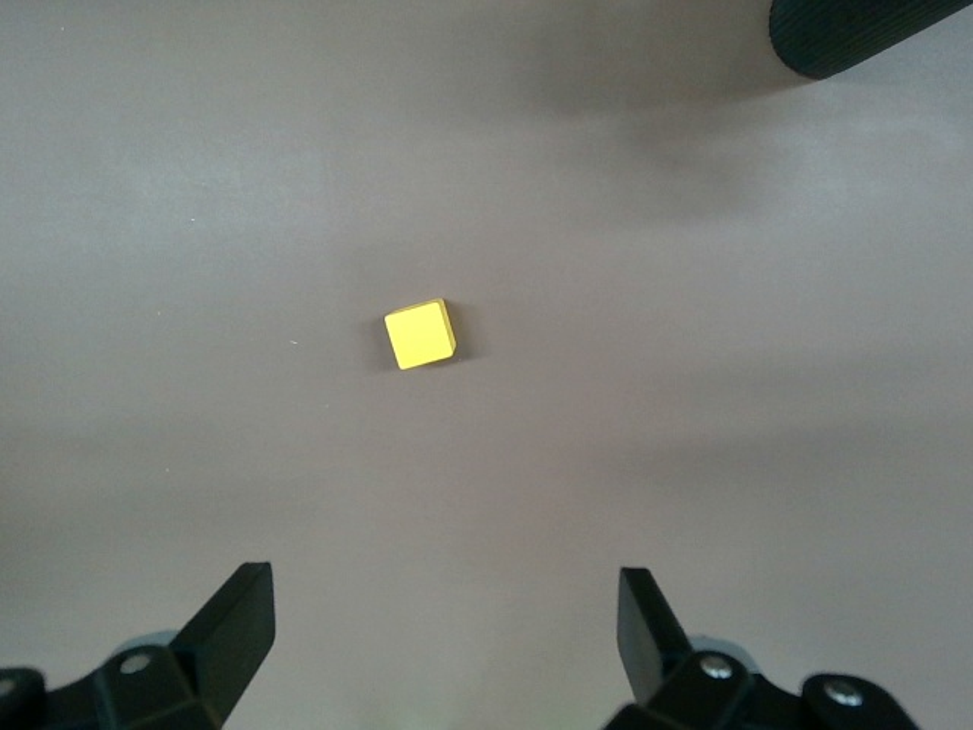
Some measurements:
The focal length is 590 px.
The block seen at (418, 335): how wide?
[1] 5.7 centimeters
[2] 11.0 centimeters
[1]

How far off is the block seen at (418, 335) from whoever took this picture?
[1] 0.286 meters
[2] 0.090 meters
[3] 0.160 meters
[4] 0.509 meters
[4]

